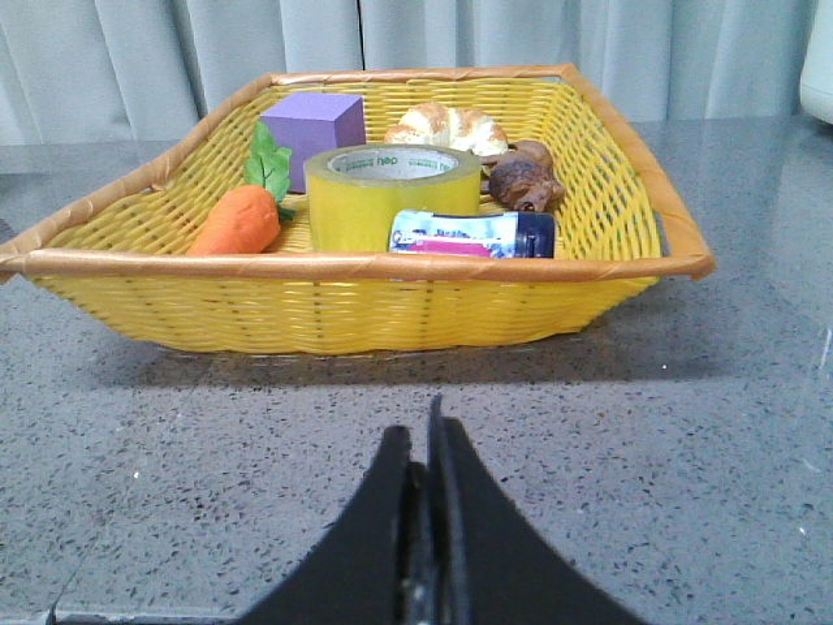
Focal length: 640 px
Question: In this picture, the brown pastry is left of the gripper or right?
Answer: Right

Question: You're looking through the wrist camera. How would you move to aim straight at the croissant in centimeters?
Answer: 2.0 cm right and 1.9 cm up

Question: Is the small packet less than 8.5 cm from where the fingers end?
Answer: No

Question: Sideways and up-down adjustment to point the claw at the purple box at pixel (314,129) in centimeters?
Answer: 7.7 cm left and 2.1 cm up

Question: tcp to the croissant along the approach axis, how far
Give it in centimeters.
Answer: 40.3 cm

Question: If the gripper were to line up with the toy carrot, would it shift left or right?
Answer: Left

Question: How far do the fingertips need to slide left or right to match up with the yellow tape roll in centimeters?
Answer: 1.5 cm left

